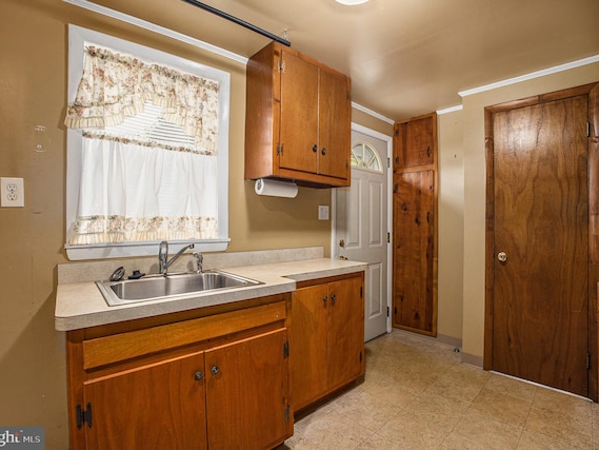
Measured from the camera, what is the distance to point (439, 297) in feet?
10.8

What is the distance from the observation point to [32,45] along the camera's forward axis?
156cm

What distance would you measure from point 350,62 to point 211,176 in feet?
4.34

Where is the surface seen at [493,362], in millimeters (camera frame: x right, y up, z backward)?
(1649, -1164, -2614)

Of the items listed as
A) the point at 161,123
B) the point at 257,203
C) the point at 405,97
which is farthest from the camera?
the point at 405,97

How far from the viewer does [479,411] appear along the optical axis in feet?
6.68

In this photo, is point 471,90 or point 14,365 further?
point 471,90

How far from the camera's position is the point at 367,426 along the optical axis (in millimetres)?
1902

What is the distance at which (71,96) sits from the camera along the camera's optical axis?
5.39ft

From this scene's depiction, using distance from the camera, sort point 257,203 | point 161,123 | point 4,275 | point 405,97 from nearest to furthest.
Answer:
point 4,275, point 161,123, point 257,203, point 405,97

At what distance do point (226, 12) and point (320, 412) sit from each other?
2.51m

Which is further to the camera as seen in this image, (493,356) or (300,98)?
(493,356)

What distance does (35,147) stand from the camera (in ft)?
5.16

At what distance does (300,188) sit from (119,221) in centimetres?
136

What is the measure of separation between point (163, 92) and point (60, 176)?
0.75m

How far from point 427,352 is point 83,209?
9.91ft

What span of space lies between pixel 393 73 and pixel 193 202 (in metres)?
1.83

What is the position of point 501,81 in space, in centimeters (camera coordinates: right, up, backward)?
(168, 119, -255)

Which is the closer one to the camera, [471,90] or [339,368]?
[339,368]

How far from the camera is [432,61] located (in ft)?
7.45

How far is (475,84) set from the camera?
2.63 metres

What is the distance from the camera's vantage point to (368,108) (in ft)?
10.6

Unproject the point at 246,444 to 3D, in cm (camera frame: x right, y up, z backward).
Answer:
(-25, -105, -150)
